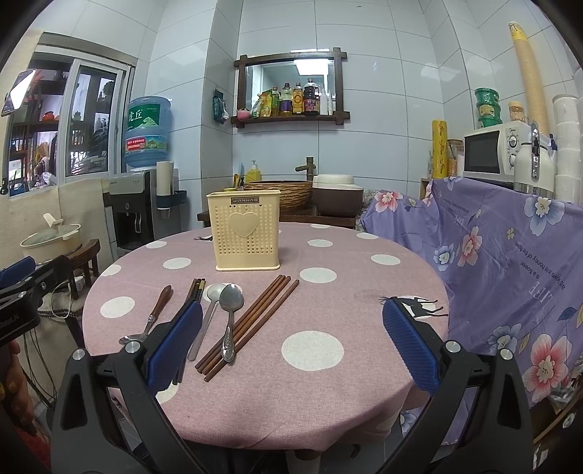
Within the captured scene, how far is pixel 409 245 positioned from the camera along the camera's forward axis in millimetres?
846

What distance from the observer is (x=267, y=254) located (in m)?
0.445

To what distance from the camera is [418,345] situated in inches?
2.72

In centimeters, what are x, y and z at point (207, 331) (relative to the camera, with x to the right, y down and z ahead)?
(-11.0, 12.5, 25.9)

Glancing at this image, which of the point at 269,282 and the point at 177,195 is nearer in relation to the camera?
the point at 269,282

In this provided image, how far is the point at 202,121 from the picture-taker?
1.040m

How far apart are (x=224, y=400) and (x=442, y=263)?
1.006m

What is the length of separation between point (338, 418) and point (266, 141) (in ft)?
4.884

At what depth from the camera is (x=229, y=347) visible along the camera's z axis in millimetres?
222

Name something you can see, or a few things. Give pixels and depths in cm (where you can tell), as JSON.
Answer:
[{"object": "wooden-handled spoon", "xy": [151, 317], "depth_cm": 25.9}, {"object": "cream perforated utensil holder", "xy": [247, 229], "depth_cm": 42.2}, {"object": "purple floral cloth", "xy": [510, 263]}, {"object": "microwave", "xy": [492, 152]}, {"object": "round pink polka-dot table", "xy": [364, 292], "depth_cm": 35.8}]

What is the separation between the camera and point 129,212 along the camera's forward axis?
931 mm

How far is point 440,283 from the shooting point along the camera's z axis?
0.360 m

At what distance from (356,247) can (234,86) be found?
144.0cm

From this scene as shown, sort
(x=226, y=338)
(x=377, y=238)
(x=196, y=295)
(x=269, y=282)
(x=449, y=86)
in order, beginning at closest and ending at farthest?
(x=226, y=338), (x=196, y=295), (x=269, y=282), (x=377, y=238), (x=449, y=86)

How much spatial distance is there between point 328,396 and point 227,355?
11.2 centimetres

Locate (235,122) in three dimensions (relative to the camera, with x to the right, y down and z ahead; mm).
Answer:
(-382, -761, 1343)

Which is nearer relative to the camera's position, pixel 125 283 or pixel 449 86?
pixel 125 283

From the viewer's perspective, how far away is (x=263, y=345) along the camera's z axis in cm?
24.1
